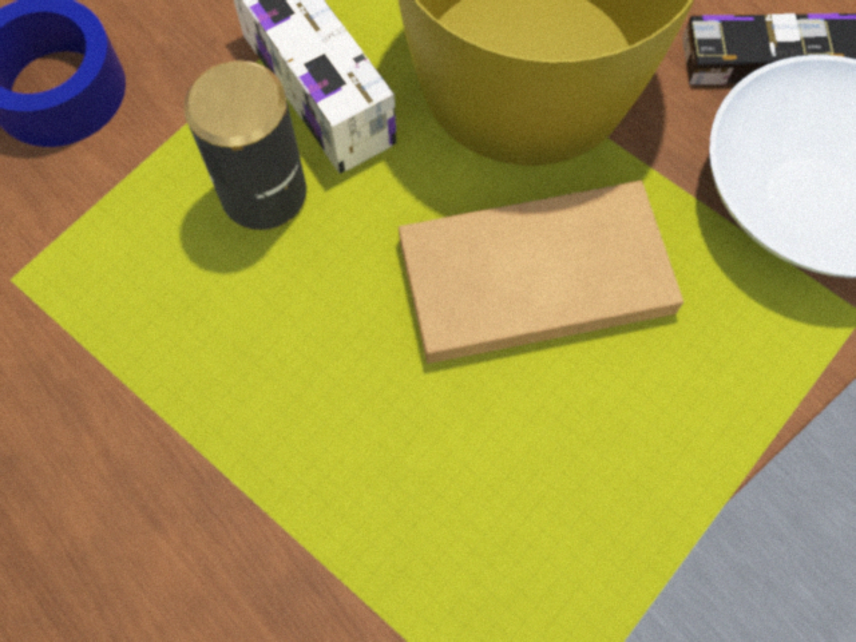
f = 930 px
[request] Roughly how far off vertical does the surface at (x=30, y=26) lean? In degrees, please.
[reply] 0 deg
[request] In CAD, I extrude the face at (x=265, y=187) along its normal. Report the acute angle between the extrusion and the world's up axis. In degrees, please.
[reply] 90 deg
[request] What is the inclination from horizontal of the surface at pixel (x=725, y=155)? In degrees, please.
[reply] 46 deg
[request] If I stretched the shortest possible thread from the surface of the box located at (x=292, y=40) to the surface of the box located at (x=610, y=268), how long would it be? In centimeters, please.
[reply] 7.3 centimetres
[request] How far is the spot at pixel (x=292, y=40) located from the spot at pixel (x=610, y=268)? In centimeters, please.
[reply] 28.6 centimetres
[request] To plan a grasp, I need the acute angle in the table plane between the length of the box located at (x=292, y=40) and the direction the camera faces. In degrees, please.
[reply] 32 deg
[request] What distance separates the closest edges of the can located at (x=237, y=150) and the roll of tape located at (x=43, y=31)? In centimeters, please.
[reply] 11.0 centimetres
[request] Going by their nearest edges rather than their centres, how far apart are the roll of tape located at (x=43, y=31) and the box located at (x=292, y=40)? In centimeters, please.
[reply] 10.1 centimetres
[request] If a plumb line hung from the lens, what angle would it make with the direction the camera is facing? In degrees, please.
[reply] 22 deg
